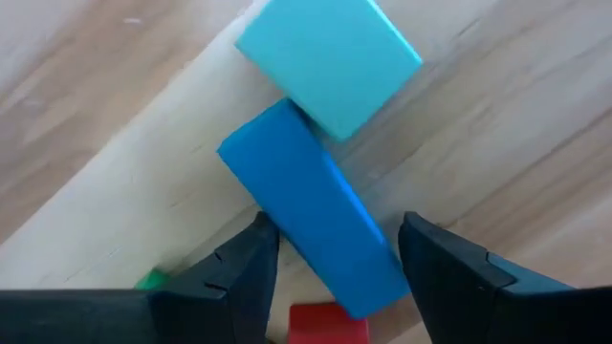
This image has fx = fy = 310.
am i left of the blue block near [274, 157]
Answer: nope
Up or down from the gripper's aim in the wrist cam: how far to the blue block near [274, 157]? Spell it out.
Answer: three centimetres up
